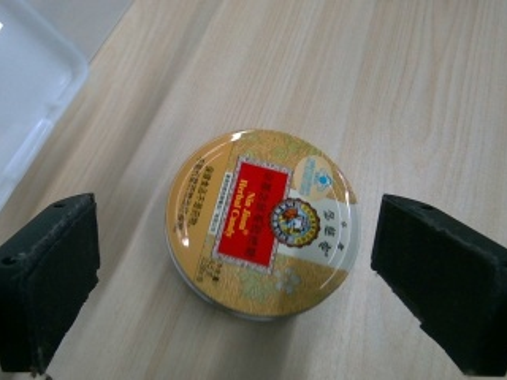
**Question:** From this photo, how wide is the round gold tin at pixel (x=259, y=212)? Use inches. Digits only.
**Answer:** 2.7

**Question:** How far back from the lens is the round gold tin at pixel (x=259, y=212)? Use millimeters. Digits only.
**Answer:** 123

